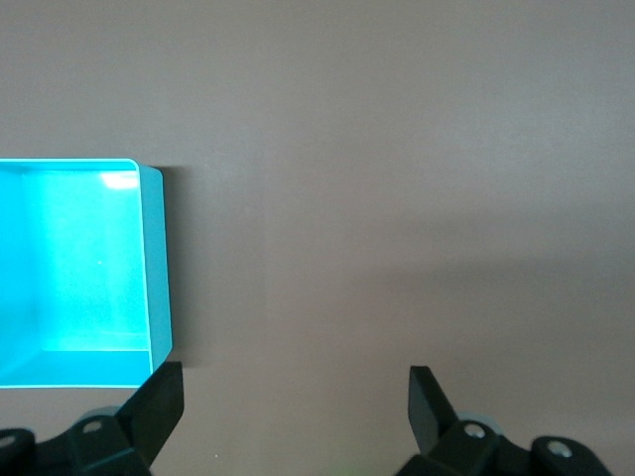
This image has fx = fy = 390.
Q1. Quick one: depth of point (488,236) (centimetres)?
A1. Around 61.8 centimetres.

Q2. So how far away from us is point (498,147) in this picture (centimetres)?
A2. Around 59.8 centimetres.

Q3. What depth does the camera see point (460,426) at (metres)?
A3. Around 0.109 metres.

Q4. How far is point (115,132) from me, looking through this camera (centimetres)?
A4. Around 59.1 centimetres.

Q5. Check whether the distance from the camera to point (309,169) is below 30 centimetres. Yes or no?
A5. No.

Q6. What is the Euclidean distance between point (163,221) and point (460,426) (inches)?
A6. Around 22.9 inches.

